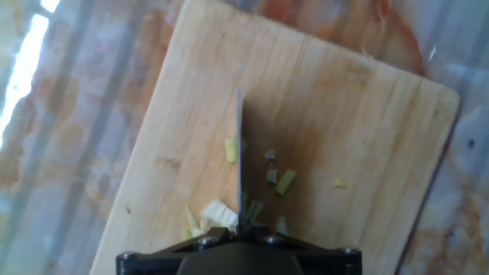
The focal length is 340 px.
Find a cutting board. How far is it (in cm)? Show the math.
Location: (352, 118)
Edge pixels: (139, 132), (411, 227)
Apparent size = √((411 - 139)² + (227 - 132)²) = 288 px
Actual size ≈ 23.3 cm
Distance = focal length × actual size / apparent size = 340 × 23.3 / 288 = 27.5 cm
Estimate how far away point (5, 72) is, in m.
0.278
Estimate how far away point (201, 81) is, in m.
0.268
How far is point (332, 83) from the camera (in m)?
0.274
